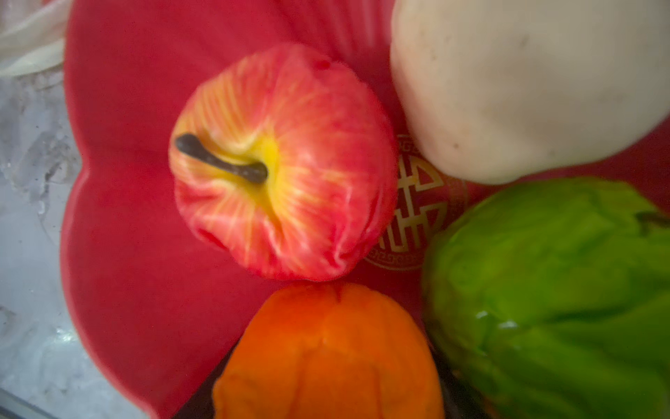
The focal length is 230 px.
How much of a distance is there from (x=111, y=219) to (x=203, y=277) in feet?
0.135

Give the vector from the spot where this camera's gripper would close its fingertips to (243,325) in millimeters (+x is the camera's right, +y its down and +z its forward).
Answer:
(-42, 1, 16)

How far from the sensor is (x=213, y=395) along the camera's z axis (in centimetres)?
6.2

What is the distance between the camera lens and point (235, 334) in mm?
108

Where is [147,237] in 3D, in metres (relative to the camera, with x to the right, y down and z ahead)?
(-0.076, 0.012, 0.098)

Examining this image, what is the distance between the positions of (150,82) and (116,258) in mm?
66

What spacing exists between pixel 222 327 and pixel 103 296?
4.6cm

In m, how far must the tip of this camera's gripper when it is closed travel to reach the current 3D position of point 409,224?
0.059

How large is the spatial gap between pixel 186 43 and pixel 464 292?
5.00 inches

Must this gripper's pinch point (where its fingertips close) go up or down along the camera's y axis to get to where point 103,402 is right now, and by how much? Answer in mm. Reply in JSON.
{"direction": "down", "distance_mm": 71}

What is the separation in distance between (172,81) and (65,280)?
81mm

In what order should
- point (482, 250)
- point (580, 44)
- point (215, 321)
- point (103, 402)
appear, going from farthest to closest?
1. point (103, 402)
2. point (215, 321)
3. point (482, 250)
4. point (580, 44)

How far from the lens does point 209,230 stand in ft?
0.200

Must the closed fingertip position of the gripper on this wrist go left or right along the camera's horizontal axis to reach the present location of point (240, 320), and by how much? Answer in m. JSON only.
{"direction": "left", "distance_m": 0.043}

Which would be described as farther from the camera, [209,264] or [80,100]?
[209,264]

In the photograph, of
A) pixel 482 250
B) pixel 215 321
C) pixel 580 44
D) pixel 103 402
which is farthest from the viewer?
pixel 103 402

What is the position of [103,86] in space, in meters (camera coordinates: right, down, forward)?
(-0.082, -0.041, 0.085)

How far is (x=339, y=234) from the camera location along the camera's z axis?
5.4 centimetres

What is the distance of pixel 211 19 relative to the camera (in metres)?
0.090

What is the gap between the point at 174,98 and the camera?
0.097 meters

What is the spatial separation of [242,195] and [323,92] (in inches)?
1.15

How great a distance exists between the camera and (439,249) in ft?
0.261

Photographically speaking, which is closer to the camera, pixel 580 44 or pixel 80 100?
pixel 580 44

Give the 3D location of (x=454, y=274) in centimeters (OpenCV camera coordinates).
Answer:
(3.6, 1.8, 6.8)

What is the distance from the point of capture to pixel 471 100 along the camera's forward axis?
52mm

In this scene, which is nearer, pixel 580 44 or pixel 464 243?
pixel 580 44

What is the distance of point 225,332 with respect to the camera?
0.352 ft
